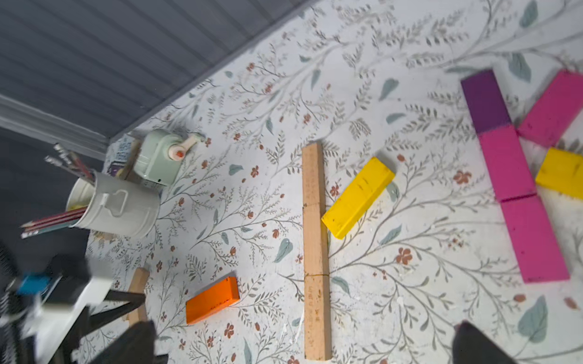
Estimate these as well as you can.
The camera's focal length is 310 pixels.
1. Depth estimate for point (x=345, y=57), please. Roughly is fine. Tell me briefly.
Estimated at 42cm.
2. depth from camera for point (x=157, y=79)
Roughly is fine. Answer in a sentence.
It's about 68cm away.
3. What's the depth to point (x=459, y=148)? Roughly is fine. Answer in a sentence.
It's roughly 30cm from the lens.
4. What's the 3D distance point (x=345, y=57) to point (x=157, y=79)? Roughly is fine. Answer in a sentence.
It's about 45cm.
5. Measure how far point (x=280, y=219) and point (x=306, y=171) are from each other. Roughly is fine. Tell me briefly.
Best guess: 7cm.
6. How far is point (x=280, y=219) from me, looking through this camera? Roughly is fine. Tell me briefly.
42cm, roughly.
